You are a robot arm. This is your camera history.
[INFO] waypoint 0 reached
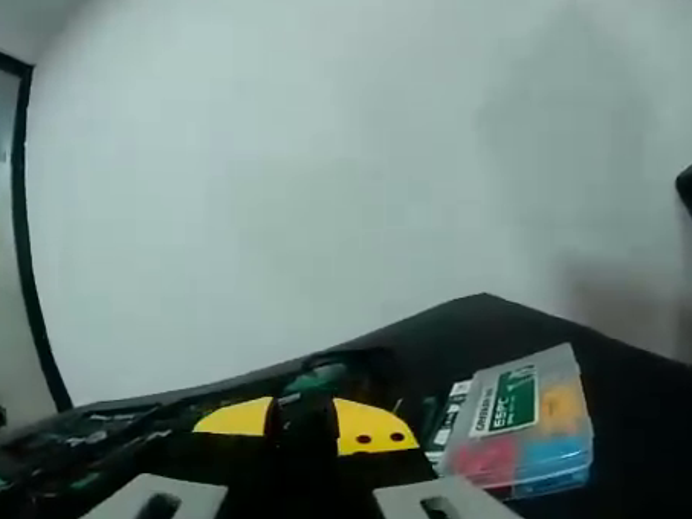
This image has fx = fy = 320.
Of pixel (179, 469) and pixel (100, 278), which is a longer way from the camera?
pixel (100, 278)

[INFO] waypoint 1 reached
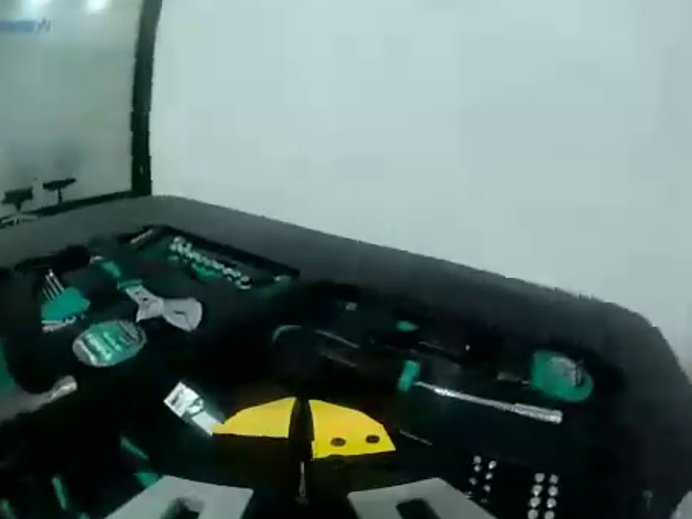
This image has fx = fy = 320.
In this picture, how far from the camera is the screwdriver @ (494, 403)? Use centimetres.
16.7

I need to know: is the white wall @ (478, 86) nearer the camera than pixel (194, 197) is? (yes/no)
Yes

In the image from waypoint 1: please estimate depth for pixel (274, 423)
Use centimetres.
8.3

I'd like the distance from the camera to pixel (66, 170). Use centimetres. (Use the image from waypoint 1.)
61.7

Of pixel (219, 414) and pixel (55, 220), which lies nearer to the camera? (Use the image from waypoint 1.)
pixel (219, 414)

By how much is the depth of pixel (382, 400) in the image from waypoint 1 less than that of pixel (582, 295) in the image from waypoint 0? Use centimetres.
36.8

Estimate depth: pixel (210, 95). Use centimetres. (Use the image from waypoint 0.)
63.8

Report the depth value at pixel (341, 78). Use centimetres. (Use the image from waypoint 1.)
49.5

